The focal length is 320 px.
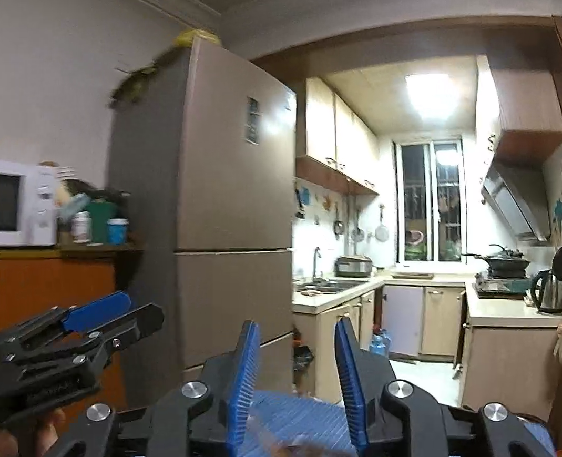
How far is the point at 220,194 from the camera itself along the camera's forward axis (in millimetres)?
996

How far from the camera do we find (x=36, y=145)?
972 mm

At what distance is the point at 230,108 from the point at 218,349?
78.7 cm

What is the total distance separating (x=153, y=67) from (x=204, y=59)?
270 mm

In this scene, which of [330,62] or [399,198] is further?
[399,198]

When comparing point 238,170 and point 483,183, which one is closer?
point 238,170

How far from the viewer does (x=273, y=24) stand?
1590mm

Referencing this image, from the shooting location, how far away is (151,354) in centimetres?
96.5

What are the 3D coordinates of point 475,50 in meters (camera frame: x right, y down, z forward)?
(0.939, -0.892, 1.205)

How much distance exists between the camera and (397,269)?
10.699 feet

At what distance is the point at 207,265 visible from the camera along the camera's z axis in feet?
3.125

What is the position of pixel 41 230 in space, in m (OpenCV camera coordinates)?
(-0.709, -0.003, 0.765)

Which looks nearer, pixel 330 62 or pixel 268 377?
pixel 268 377

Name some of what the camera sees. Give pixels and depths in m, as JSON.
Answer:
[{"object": "tall fridge", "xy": [212, 221], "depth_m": 0.972}, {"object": "orange cabinet", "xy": [50, 284], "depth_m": 0.752}]

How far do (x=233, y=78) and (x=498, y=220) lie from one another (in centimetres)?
289.3

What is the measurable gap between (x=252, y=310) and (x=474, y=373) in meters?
1.089

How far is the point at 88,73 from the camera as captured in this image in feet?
3.750

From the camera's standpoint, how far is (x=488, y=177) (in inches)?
81.29
